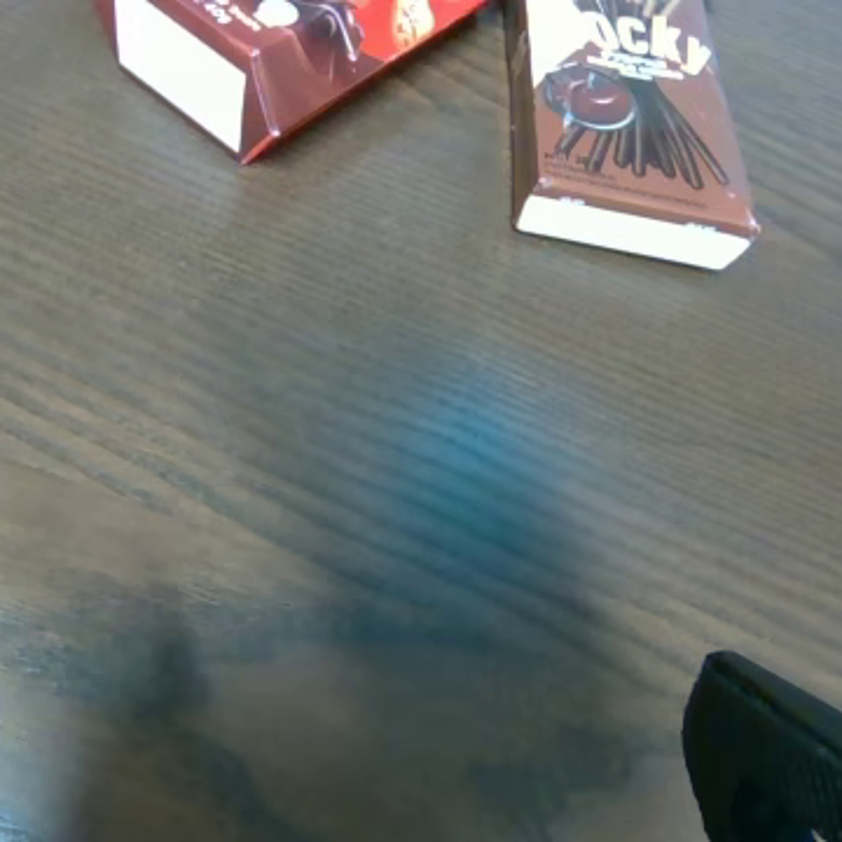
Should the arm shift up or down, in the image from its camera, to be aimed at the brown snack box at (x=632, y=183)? up
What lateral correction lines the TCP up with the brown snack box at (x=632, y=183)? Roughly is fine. 9 centimetres right
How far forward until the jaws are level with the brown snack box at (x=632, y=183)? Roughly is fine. 18 centimetres
